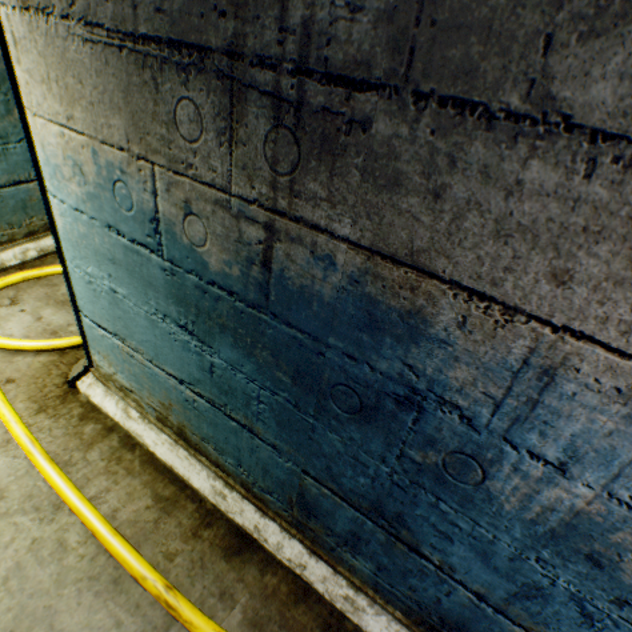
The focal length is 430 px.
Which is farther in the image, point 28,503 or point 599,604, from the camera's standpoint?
point 28,503

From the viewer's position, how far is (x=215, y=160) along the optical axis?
3.97ft

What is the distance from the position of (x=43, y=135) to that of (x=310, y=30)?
4.31ft

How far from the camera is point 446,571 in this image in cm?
141

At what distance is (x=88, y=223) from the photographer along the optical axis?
176cm

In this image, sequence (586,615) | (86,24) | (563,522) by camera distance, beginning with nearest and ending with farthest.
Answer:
(563,522) → (586,615) → (86,24)

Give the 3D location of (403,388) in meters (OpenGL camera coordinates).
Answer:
(0.23, -0.20, -1.18)

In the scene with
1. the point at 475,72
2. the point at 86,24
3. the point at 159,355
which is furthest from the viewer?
the point at 159,355

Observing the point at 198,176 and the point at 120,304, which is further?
the point at 120,304

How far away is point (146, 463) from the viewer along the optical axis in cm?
222

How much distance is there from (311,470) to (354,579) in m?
0.58

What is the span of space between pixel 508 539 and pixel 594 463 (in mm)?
383

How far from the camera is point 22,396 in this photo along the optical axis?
2.45 metres

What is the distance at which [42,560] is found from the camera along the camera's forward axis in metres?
1.75

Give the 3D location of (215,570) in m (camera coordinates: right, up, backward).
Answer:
(-0.46, -1.17, -1.84)

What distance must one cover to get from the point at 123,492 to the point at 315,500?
107 cm

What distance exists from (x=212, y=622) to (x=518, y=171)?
189cm

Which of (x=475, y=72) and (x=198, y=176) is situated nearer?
(x=475, y=72)

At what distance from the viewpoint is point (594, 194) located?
772 mm

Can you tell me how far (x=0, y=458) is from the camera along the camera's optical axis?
2.11 metres

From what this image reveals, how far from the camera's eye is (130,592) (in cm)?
171

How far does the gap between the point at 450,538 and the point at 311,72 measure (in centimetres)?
134

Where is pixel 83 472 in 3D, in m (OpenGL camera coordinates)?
(-1.24, -0.84, -2.12)
